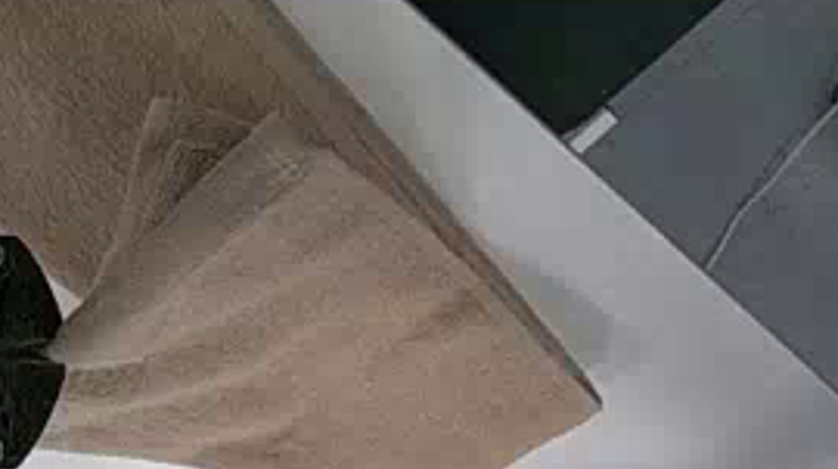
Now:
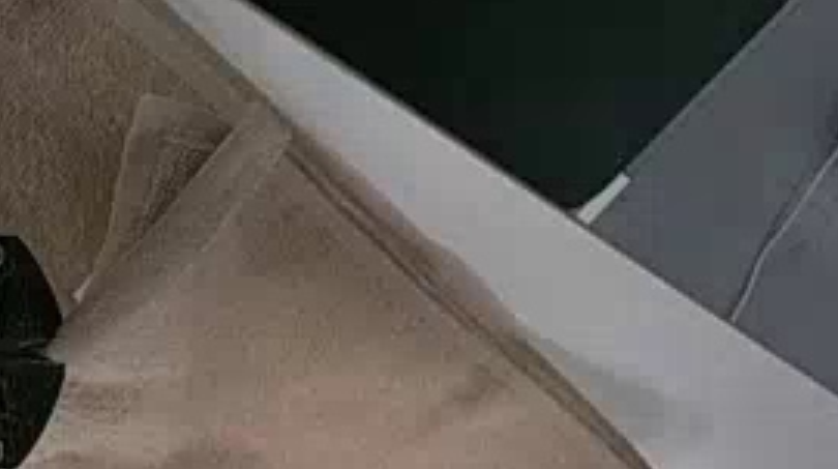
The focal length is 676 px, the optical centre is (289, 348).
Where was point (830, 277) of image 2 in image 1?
[803, 245]
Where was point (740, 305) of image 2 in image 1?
[712, 260]
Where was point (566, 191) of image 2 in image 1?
[547, 123]
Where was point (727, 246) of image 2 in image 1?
[707, 204]
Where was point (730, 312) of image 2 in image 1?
[703, 271]
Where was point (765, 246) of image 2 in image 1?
[743, 208]
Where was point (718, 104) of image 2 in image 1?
[715, 55]
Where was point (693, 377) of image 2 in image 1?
[623, 281]
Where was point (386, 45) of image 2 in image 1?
out of view
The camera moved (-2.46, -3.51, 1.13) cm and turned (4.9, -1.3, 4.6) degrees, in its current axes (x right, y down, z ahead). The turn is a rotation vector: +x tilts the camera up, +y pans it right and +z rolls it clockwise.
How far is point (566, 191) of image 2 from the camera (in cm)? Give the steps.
Same point in image 1: (547, 123)
Lens distortion: small
Corrected for the turn = (547, 123) rotated by (-4.9, 1.3, -4.6) degrees = (542, 164)
Disparity in y = 164 − 191 = -27 px
Pixels from centre = 164 − 348 = -184 px
Depth = (focal length × move down − pixels from centre × move ahead) ÷ disparity = (676 × (-3.51) − (-184) × 1.13) ÷ (-27) = (-2372.76 − (-207.92)) ÷ (-27) = -2164.84 ÷ (-27) = 80.2 cm
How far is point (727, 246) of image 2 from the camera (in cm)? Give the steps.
Same point in image 1: (707, 204)
Lens distortion: small
Corrected for the turn = (707, 204) rotated by (-4.9, 1.3, -4.6) degrees = (711, 228)
Disparity in y = 228 − 246 = -18 px
Pixels from centre = 228 − 348 = -120 px
Depth = (focal length × move down − pixels from centre × move ahead) ÷ disparity = (676 × (-3.51) − (-120) × 1.13) ÷ (-18) = (-2372.76 − (-135.6)) ÷ (-18) = -2237.16 ÷ (-18) = 124.3 cm
